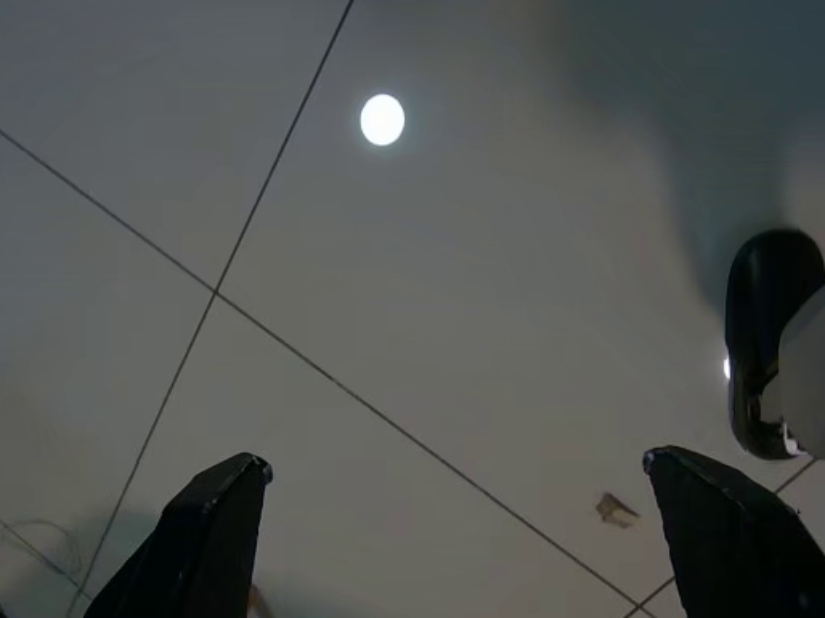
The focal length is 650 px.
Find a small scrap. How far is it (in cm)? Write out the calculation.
Position in the image: (613, 512)
Edges: (599, 501), (630, 525)
Span in the image = √((630 − 599)² + (525 − 501)²) = 39 px
Real span ≈ 4.3 cm
Depth = focal length × real span / span in the image = 650 × 4.3 / 39 = 71.7 cm
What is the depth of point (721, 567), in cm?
8.5
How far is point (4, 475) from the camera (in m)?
0.888
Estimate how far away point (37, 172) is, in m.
0.780
